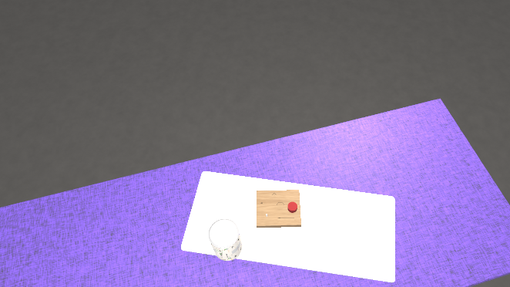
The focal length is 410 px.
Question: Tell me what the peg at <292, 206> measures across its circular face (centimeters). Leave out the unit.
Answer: 2.6

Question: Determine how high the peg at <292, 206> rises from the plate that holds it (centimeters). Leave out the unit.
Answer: 1.4

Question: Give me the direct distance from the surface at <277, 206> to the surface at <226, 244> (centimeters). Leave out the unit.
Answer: 20.9

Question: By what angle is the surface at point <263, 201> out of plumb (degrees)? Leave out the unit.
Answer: 89

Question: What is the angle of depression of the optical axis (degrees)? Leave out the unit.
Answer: 58

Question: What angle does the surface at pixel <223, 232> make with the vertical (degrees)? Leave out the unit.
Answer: 90

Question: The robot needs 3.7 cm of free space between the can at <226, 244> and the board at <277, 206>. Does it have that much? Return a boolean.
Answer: true

